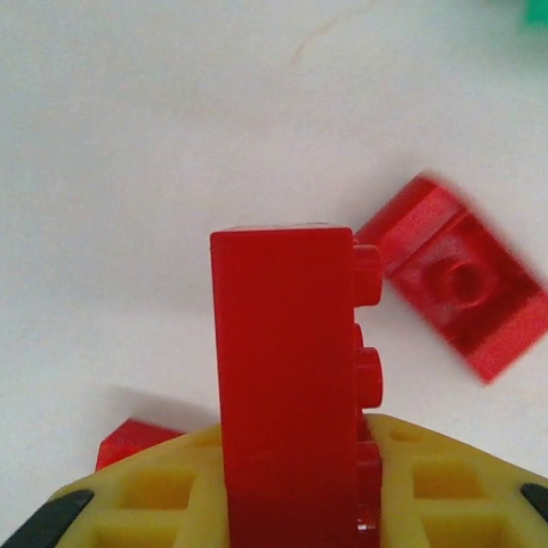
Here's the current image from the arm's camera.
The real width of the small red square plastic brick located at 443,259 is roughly 3 cm.
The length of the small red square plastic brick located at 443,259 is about 6 cm.
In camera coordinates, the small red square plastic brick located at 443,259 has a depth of 13 cm.
